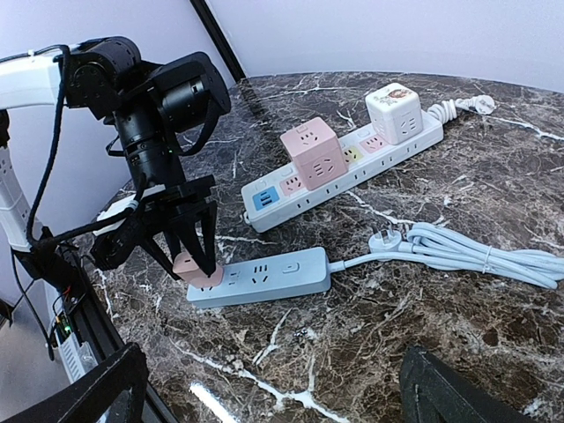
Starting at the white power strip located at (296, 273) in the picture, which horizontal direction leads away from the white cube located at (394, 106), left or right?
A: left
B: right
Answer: A
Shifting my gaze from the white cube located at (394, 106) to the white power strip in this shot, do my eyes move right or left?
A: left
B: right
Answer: A
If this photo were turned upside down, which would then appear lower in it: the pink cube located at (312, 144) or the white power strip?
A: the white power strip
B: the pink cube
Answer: B
